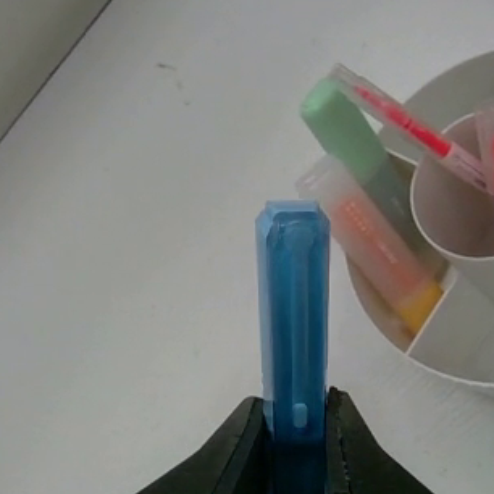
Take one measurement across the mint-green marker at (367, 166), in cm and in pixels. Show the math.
Actual size ≈ 1.8 cm
Edge pixels: (354, 178), (385, 152)
Size in pixels = √((385 − 354)² + (178 − 152)²) = 40 px
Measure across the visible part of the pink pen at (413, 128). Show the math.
Actual size ≈ 7.2 cm
Edge pixels: (333, 71), (483, 178)
Size in pixels = √((483 − 333)² + (178 − 71)²) = 184 px
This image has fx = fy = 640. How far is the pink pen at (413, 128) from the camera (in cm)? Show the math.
Distance from the camera = focal length × actual size / size in pixels = 640 × 7.2 / 184 = 25.0 cm
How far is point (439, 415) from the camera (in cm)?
35.0
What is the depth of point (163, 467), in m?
0.436
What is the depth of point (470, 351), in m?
0.309
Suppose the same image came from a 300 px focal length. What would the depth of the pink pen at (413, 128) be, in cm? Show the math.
Distance from the camera = focal length × actual size / size in pixels = 300 × 7.2 / 184 = 11.7 cm
